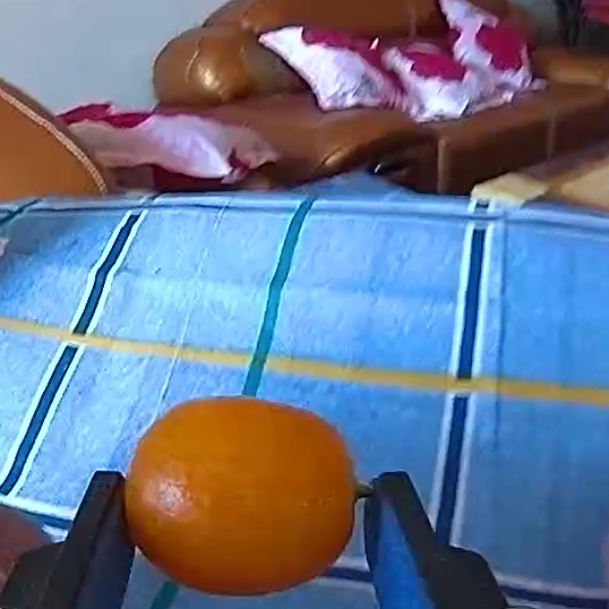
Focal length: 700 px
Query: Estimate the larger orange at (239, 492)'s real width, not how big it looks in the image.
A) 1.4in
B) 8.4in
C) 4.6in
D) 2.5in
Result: A
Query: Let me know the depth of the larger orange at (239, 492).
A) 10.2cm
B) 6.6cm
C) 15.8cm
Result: A
